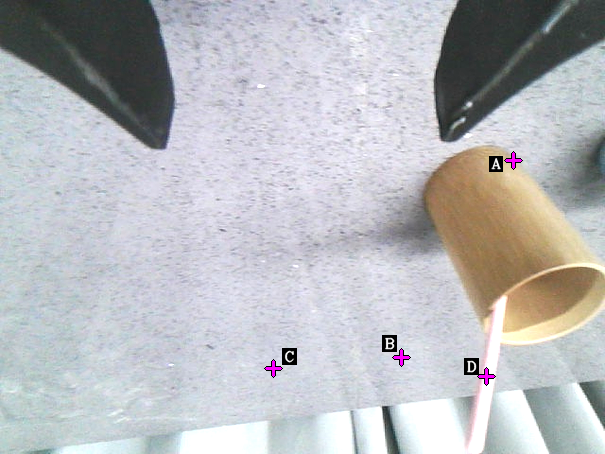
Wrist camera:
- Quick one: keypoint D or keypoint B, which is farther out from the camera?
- keypoint B
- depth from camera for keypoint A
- about 14.0 in
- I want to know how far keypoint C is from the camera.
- about 21.8 in
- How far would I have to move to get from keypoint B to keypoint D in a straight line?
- about 12.4 in
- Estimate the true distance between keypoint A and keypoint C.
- about 13.9 in
